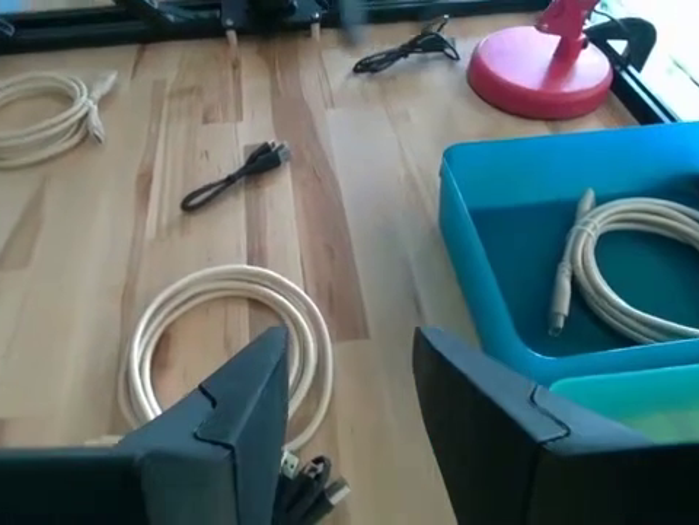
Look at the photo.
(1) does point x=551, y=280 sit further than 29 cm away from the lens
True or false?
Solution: true
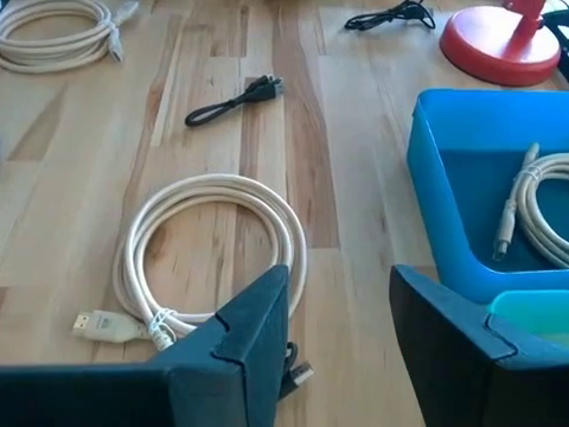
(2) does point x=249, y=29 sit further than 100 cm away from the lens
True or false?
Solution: false
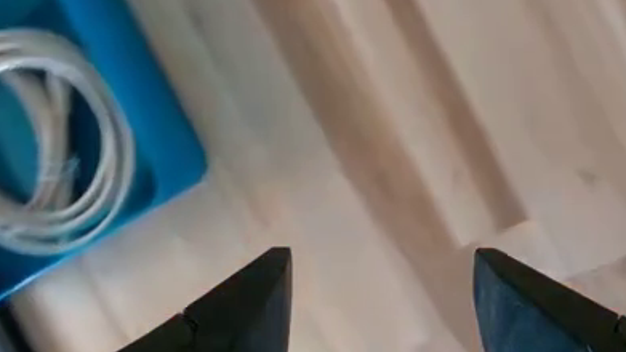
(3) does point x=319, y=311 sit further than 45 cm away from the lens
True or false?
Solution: false
